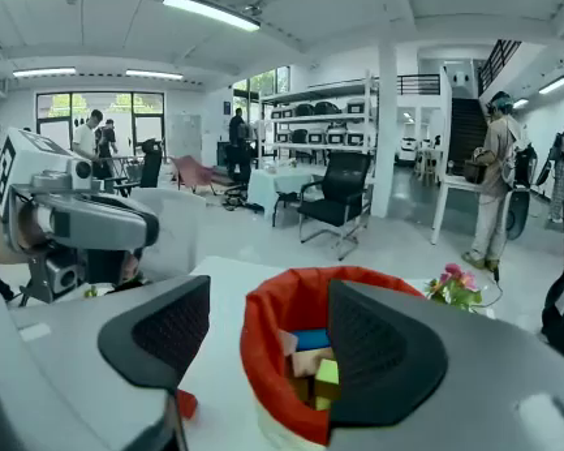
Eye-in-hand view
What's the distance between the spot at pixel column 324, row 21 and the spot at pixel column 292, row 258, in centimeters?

Just about 324.0 cm.

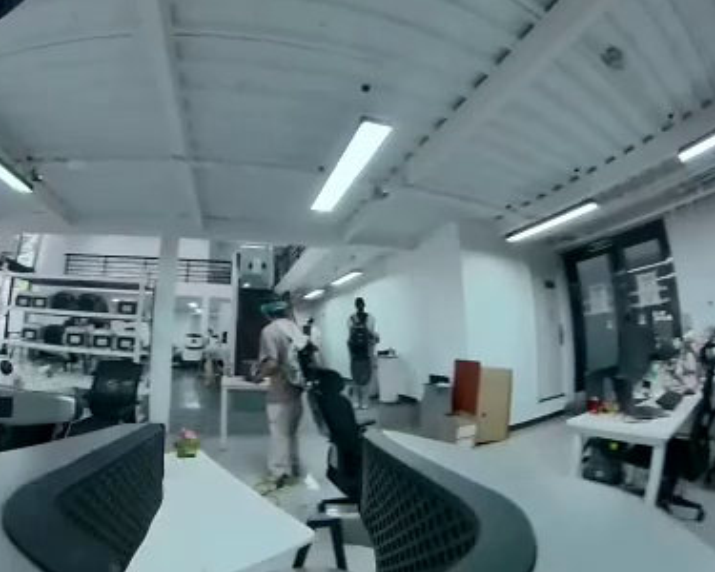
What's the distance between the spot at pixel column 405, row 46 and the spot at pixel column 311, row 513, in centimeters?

Just about 310.6 cm.

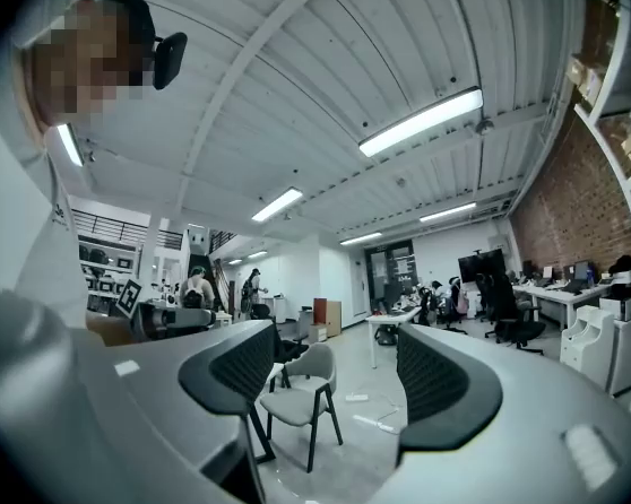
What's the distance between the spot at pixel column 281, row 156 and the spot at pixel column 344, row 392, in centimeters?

Just about 303.0 cm.

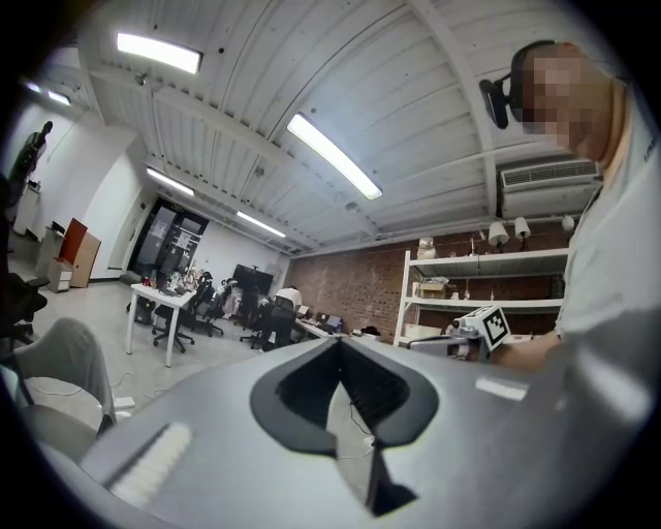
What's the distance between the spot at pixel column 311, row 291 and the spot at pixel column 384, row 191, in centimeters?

Just about 293.1 cm.

